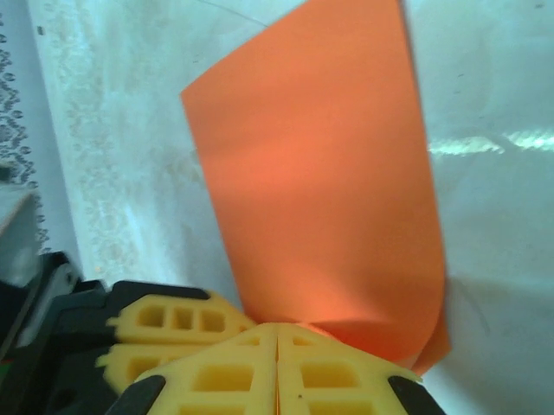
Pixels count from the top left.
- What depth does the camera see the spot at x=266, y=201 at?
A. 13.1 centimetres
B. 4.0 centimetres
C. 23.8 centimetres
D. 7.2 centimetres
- A
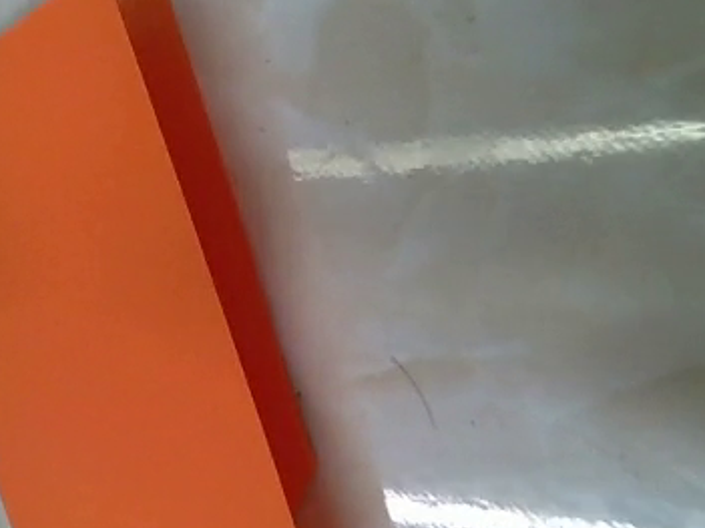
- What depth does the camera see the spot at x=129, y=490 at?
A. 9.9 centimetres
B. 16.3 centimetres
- B
